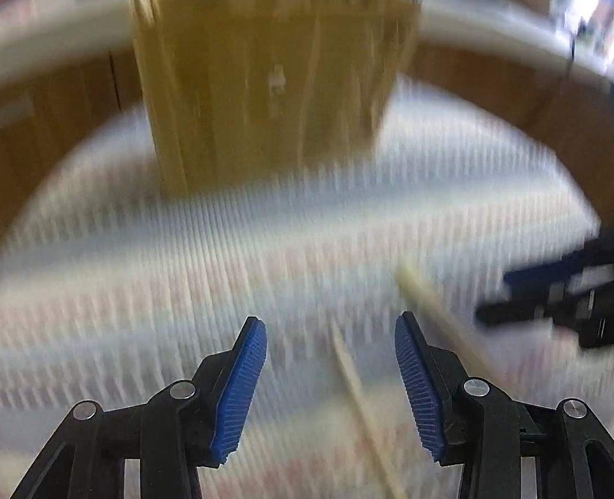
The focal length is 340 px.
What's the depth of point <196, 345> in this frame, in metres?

About 0.187m from the camera.

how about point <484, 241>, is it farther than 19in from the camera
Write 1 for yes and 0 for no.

0

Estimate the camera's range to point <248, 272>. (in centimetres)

21.7cm.

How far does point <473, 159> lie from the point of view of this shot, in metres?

Somewhere near 0.314m.

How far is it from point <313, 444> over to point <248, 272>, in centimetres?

approx 11.2cm

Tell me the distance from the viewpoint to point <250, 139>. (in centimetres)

Approximately 21.7cm.

